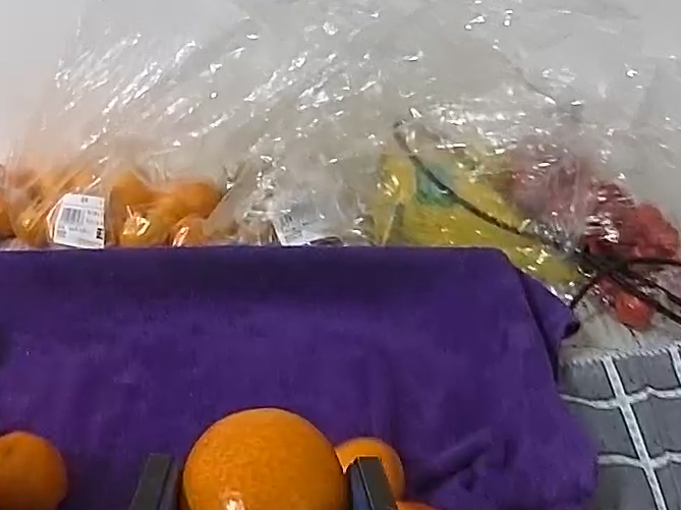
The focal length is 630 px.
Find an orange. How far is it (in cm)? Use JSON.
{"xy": [265, 493], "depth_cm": 10.2}
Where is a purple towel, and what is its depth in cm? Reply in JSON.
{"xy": [118, 354], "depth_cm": 33.4}
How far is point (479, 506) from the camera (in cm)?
22.6
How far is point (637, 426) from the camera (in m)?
0.254
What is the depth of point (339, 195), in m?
0.370
